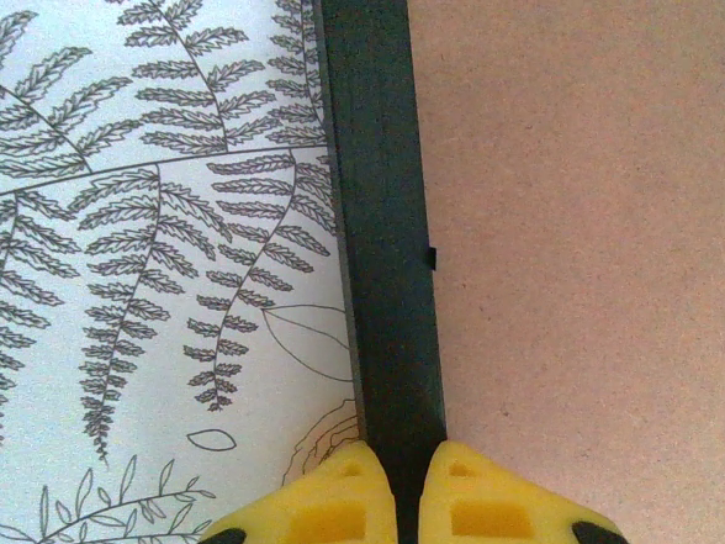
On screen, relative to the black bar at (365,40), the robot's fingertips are lower.
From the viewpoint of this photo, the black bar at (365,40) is 8.6 centimeters away.
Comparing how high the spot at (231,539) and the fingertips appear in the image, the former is lower.
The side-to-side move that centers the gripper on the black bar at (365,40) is 0.8 centimeters to the left.
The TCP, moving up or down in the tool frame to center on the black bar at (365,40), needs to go 7.6 centimeters up.
